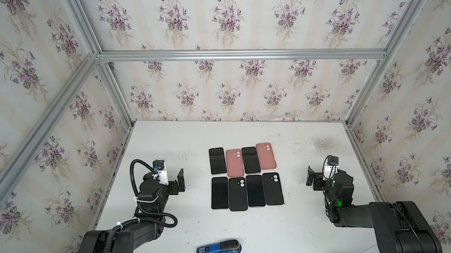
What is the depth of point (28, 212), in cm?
65.4
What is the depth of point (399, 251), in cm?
44.8
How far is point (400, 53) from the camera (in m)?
0.944
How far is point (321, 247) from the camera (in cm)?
83.2
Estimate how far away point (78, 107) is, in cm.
87.2
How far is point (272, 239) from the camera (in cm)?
85.1
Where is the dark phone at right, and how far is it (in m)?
(216, 155), 1.087 m
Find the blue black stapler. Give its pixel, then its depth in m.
(225, 247), 0.783 m
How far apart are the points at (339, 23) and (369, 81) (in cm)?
32.7
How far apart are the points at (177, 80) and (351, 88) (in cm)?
85.3
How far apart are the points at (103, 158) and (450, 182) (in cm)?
129.4
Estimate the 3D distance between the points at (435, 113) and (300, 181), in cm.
52.8
